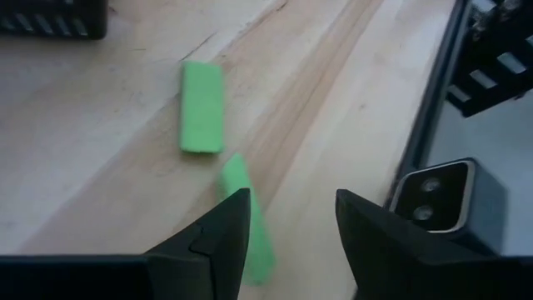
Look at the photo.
**Question:** If I'm the end effector, what's the offset to the black slotted basket at 67,19 from my fingertips?
**Answer:** Left: 10.0 cm / up: 7.0 cm / forward: 3.5 cm

